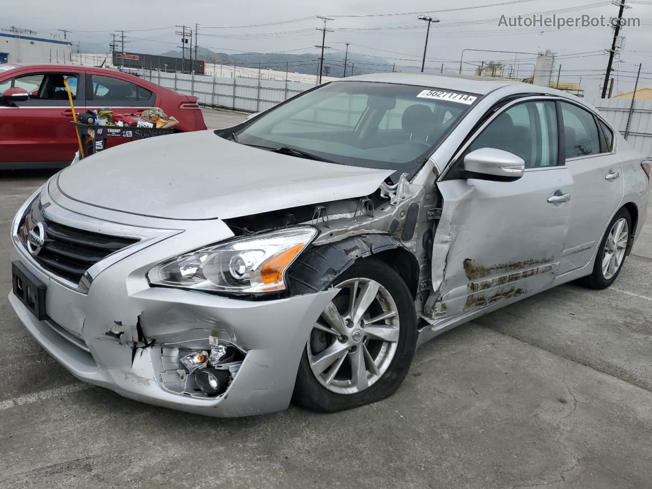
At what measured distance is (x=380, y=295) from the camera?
114 inches

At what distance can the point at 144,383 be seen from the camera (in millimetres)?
2391

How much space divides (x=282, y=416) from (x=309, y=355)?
38 cm

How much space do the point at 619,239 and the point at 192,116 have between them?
5870 millimetres

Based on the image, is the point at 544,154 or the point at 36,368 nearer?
the point at 36,368

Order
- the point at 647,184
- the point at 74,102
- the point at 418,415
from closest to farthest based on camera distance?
the point at 418,415
the point at 647,184
the point at 74,102

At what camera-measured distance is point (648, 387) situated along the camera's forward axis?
353 cm

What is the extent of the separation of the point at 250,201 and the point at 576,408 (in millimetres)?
1991

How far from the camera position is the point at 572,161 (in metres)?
4.20

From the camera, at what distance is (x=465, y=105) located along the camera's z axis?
353 cm

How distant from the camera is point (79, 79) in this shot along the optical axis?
7870 mm

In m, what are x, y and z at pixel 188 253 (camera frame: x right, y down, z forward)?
(-0.52, 0.04, 2.35)

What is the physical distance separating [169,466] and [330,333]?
85cm

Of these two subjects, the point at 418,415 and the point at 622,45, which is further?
the point at 622,45

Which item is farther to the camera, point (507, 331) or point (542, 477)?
point (507, 331)

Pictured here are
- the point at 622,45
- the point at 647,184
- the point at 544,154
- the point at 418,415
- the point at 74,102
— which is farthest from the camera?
the point at 622,45

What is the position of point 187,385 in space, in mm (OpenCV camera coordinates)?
(-545, 557, 2437)

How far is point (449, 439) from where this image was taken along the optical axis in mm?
2754

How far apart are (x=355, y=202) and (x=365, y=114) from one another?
1.12 metres

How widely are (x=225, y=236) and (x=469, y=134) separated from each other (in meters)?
1.64

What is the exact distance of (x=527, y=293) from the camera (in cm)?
404

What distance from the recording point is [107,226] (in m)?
2.45

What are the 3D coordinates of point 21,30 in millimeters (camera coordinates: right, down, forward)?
(-32695, -22934, 66182)
